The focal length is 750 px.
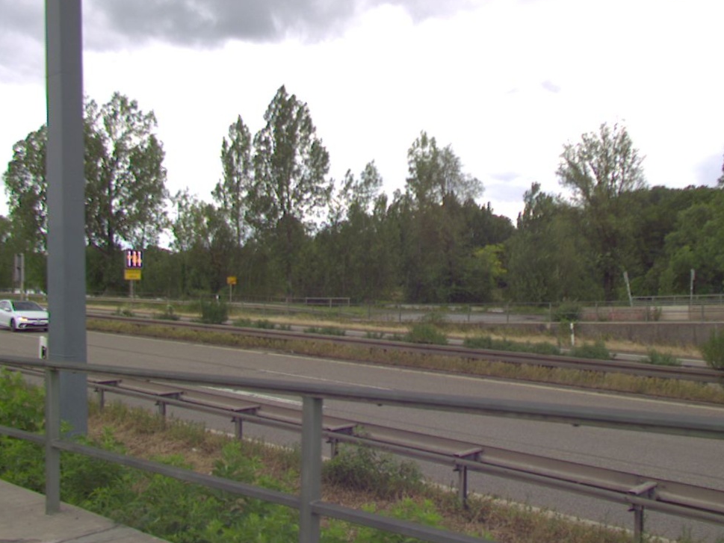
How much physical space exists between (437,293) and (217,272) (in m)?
25.9

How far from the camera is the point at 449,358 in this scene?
23.1m

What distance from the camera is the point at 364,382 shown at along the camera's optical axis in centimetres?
2101

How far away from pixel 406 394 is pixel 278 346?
1046 centimetres

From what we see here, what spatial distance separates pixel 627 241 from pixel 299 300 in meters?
35.8

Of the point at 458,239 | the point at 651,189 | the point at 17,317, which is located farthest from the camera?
the point at 458,239

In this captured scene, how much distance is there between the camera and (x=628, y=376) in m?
19.1

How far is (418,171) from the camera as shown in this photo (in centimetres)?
5847

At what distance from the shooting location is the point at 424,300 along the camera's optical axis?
213ft

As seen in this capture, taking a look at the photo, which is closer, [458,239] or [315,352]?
[315,352]

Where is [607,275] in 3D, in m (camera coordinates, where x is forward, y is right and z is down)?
(49.55, 16.51, 0.25)

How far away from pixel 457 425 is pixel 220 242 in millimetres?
60655

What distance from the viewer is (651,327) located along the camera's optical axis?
109 feet

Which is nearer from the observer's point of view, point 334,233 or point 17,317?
point 17,317

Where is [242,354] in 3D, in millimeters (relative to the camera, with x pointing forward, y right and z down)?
(28550, -4555, 3094)

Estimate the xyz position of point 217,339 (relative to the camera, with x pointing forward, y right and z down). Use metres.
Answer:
(30.43, -5.87, 2.70)

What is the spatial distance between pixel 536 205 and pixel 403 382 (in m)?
35.1

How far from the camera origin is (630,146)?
48.2 meters

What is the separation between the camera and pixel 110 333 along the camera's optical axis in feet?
119

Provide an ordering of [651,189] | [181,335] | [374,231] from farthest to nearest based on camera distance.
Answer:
1. [374,231]
2. [651,189]
3. [181,335]

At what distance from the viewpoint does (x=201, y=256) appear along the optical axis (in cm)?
7632

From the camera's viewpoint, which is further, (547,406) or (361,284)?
(361,284)

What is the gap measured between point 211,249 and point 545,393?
5911 cm
